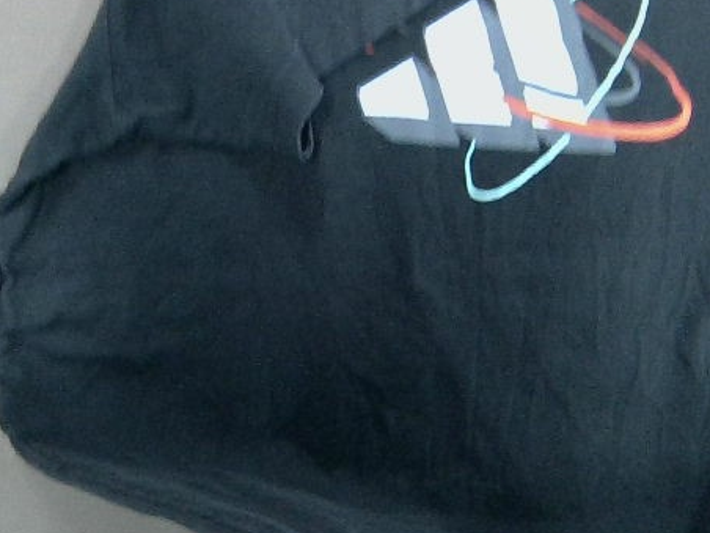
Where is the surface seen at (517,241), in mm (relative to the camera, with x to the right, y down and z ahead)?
(85, -13, 391)

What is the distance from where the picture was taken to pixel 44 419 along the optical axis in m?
0.320

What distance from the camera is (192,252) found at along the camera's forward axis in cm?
34.9

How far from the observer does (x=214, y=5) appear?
345 mm

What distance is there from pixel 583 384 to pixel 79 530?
259 millimetres

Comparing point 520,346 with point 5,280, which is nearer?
point 5,280

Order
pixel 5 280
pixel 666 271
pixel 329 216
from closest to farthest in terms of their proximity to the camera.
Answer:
pixel 5 280, pixel 329 216, pixel 666 271

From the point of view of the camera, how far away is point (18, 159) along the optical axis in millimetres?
327

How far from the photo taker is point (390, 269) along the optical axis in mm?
371

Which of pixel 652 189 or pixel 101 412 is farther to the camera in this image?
pixel 652 189

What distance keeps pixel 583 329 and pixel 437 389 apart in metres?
0.086

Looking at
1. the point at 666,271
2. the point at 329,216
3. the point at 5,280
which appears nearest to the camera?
the point at 5,280

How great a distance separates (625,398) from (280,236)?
0.197 metres

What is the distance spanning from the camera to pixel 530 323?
15.07 inches

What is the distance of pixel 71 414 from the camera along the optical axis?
12.70 inches

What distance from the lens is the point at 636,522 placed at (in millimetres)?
380

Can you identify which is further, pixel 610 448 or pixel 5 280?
pixel 610 448

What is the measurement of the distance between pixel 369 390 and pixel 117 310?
13.0 cm

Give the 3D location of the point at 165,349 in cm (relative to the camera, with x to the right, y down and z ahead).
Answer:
(-8.9, 3.9, 33.9)

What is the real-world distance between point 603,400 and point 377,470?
123 mm

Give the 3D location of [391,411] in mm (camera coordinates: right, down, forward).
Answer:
(18, 73, 369)

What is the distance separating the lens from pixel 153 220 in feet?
1.135

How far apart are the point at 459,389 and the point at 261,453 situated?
10.4 cm
